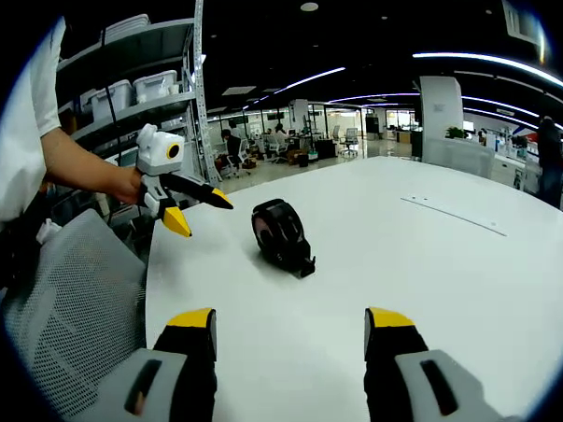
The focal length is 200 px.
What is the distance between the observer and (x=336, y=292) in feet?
0.685

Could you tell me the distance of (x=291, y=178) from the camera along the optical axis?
0.721 metres

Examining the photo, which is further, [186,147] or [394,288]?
[186,147]

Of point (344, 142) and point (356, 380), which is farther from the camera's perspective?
point (344, 142)

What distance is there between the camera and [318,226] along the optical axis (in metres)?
0.363

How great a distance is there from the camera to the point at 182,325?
76mm

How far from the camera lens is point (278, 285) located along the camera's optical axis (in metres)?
0.236

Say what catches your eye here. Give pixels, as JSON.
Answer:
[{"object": "mesh chair", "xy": [65, 296]}]

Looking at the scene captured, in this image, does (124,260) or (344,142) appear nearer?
(124,260)

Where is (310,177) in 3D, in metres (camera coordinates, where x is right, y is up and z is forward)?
(0.103, 0.119, 0.696)

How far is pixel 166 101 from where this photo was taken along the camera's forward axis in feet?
2.562

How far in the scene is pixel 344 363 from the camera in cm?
12.6

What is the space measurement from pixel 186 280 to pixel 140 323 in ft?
0.344

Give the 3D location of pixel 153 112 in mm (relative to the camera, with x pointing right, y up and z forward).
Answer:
(-755, 579, 871)

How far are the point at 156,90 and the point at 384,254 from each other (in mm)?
1369

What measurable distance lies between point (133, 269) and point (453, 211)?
2.197 ft

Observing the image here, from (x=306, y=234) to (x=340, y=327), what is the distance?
7.58 inches

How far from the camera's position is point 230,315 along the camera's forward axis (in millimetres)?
198
